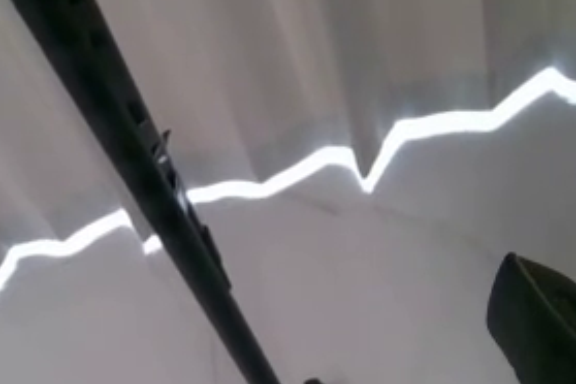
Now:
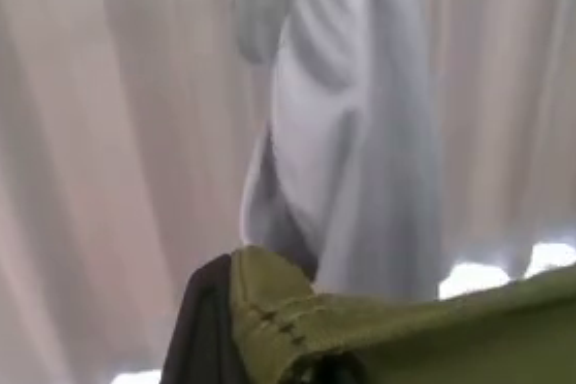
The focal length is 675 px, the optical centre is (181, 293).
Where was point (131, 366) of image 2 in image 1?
[412, 103]
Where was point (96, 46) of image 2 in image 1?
out of view
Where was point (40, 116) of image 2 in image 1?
out of view
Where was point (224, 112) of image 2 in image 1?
out of view
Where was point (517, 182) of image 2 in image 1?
out of view
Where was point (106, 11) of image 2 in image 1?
out of view
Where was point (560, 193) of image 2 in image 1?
out of view
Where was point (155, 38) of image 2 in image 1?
out of view
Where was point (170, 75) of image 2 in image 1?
out of view
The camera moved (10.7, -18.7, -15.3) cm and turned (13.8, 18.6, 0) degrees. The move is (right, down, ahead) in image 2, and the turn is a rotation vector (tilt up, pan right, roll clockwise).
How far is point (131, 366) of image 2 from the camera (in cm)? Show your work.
In image 1: (412, 103)
Lens distortion: small
Without the rotation = (412, 103) rotated by (-13.8, -18.6, 0) degrees = (180, 277)
Shift in y = 277 - 366 = -89 px
Pixels from centre = 277 - 293 = -16 px
Depth = (focal length * move down - pixels from centre * move ahead) / shift = (675 * (-18.7) - (-16) * (-15.3)) / (-89) = (-12622.5 - 244.8) / (-89) = -12867.3 / (-89) = 144.6 cm
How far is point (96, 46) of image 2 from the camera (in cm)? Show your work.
In image 1: out of view, so can't triangulate
Depth ≈ 103.1 cm
